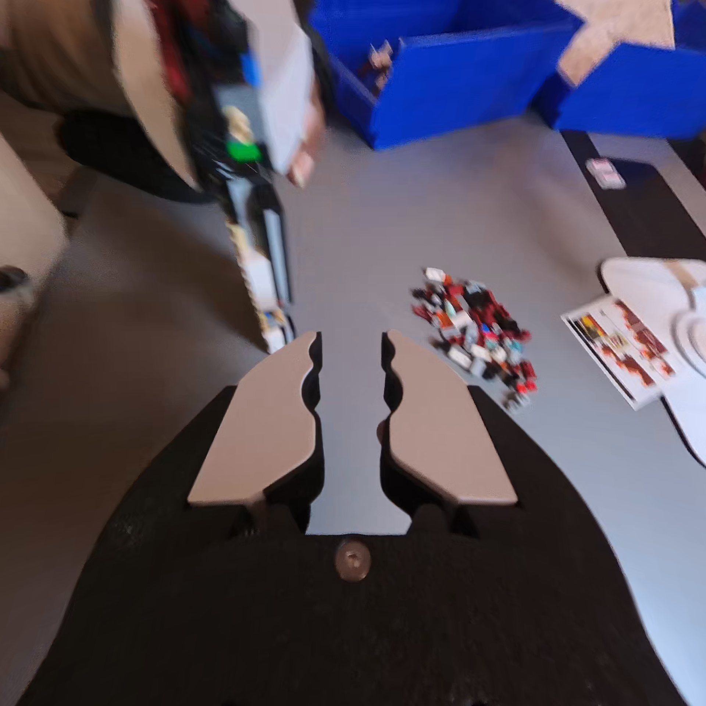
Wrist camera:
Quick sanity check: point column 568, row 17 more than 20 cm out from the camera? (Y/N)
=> Y
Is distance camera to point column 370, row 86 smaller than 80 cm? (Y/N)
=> Y
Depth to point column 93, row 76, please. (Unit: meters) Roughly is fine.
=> 0.25 m
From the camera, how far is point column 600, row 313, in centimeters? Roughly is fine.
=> 29 cm
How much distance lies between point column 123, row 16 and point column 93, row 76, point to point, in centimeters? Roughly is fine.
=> 21 cm
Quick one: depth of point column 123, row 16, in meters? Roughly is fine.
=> 0.12 m
